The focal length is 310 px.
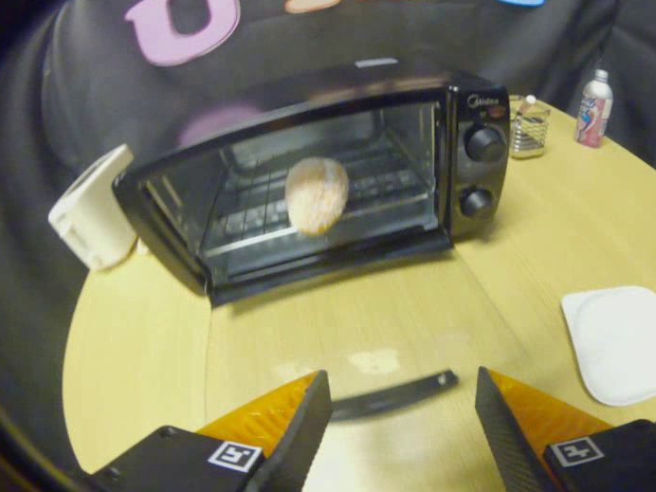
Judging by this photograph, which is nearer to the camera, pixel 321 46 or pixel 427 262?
pixel 427 262

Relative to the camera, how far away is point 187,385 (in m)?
0.27

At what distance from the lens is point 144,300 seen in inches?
15.43

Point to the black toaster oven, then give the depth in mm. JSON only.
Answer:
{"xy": [476, 174], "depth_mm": 255}

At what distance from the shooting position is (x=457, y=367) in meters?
0.23

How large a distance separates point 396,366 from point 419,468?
0.11 metres

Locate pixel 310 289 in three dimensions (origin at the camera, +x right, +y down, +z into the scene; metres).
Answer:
(-0.020, 0.054, 0.340)

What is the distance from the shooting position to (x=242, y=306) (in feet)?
1.12

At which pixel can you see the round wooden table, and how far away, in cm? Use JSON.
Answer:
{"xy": [381, 319], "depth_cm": 28.8}

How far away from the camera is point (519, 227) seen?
0.34 metres

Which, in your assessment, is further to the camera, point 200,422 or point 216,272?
point 216,272

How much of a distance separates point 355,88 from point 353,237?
171mm

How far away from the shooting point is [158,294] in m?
0.39

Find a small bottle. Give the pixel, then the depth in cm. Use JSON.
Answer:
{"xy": [594, 109], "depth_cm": 36.7}

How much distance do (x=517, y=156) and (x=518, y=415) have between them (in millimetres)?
517

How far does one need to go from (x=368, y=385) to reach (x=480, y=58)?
2.707 ft

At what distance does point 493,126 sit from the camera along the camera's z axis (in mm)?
216

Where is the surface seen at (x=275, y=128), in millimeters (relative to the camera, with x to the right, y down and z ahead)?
(-43, -98, 213)

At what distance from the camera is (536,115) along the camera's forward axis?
0.39m

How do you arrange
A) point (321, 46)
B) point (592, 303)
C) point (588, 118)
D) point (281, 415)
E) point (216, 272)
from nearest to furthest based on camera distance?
point (281, 415) < point (592, 303) < point (216, 272) < point (588, 118) < point (321, 46)

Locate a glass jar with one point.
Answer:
(529, 128)

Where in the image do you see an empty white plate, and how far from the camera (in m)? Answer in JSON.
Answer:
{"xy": [625, 343], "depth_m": 0.167}
